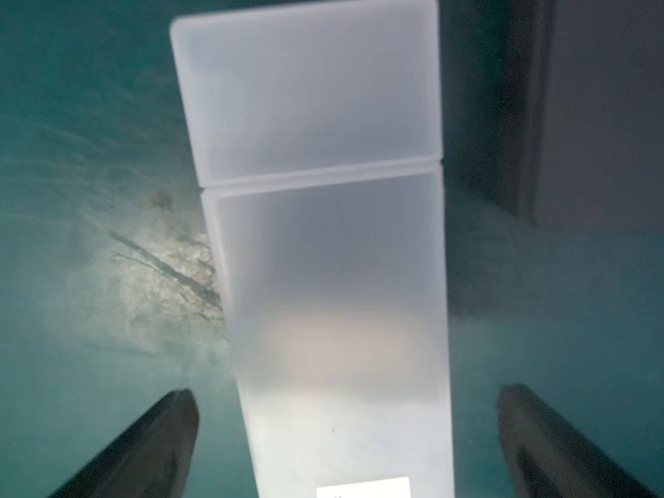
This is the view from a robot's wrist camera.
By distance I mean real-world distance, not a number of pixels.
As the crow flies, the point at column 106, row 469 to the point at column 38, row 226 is 0.094m.
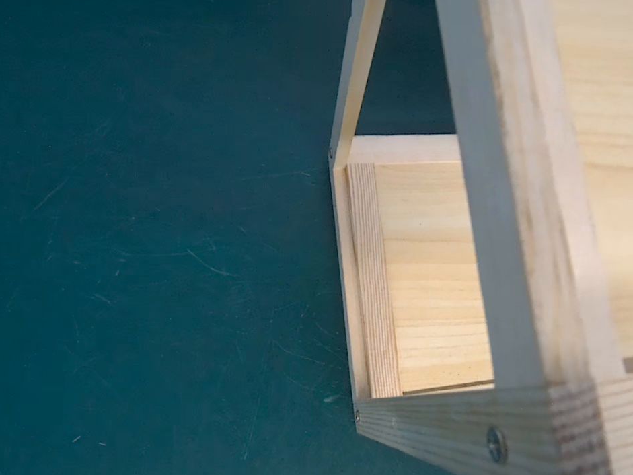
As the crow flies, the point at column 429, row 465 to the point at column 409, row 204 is 0.158m.
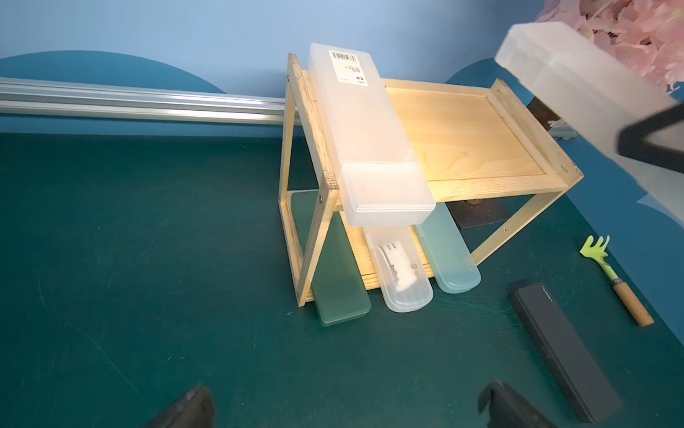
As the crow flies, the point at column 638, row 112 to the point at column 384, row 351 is 0.338m.
